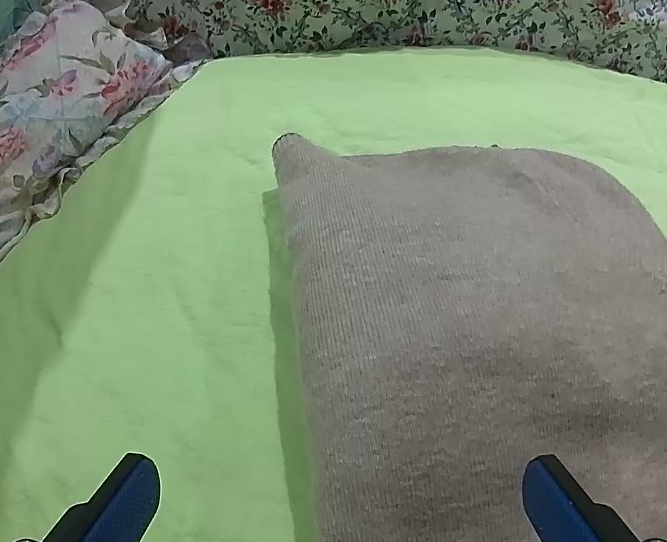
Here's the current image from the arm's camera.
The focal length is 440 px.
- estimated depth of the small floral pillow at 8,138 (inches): 14
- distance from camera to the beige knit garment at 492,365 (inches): 6
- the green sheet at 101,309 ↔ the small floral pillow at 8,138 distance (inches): 10
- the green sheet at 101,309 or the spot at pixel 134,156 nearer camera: green sheet at 101,309
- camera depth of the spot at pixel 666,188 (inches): 13
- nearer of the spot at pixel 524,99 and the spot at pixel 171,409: spot at pixel 171,409
